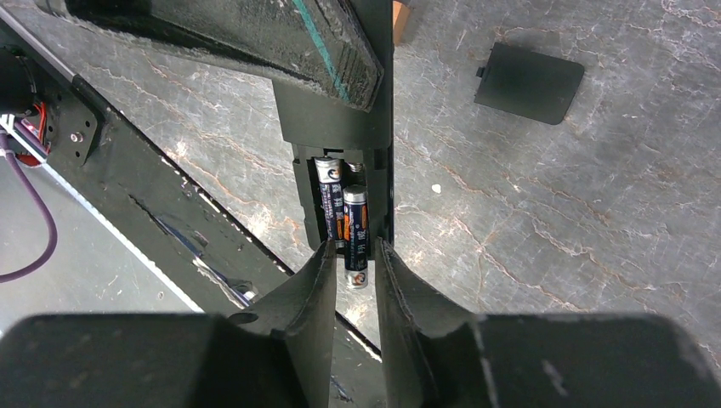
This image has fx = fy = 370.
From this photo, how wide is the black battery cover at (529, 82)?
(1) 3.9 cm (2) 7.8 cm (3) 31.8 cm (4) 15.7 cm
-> 1
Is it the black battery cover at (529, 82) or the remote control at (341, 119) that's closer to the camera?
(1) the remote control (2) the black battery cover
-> 1
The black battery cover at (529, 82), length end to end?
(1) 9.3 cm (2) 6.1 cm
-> 2
